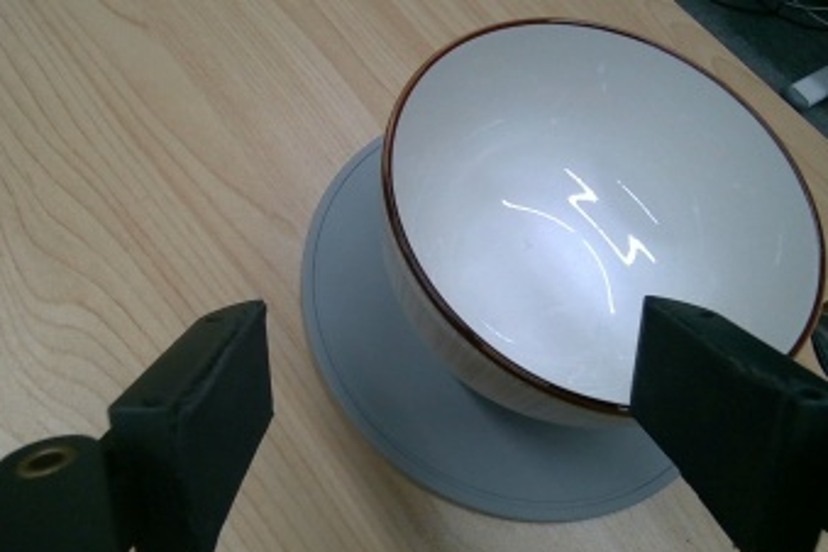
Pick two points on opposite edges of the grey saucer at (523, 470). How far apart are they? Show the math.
True span: about 13.1 cm
Edge pixels: (314, 223), (581, 518)
Span in pixels = sqrt((581 - 314)^2 + (518 - 223)^2) = 398 px
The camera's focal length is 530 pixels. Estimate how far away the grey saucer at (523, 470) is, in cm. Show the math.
Distance = focal length * true span / span in pixels = 530 * 13.1 / 398 = 17.4 cm
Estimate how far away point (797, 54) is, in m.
1.467
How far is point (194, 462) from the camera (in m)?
0.067
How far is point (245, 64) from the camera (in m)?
0.218
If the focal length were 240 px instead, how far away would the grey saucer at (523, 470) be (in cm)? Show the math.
Distance = focal length * true span / span in pixels = 240 * 13.1 / 398 = 7.9 cm
